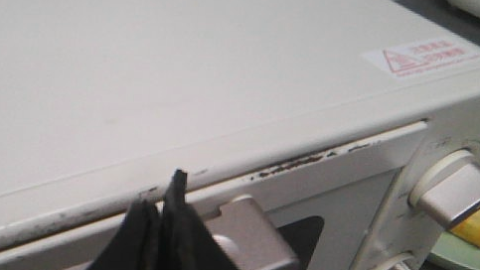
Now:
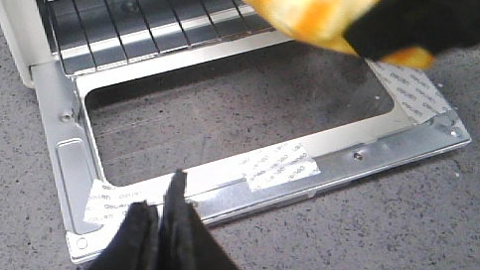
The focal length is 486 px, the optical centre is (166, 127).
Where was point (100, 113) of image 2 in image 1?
out of view
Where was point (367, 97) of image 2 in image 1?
out of view
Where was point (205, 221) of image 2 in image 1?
out of view
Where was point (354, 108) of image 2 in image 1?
out of view
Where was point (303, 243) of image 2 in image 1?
out of view
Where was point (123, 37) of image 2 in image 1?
out of view
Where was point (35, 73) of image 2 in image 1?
out of view
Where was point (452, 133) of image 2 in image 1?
out of view
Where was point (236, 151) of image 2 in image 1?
out of view
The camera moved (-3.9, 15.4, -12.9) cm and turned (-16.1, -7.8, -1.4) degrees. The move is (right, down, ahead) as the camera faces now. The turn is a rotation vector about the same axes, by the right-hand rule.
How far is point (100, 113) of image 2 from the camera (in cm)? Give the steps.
Match in image 1: out of view, so can't triangulate
Depth: about 40.3 cm
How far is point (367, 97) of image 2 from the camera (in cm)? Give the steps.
Match in image 1: out of view, so can't triangulate
Depth: about 40.4 cm
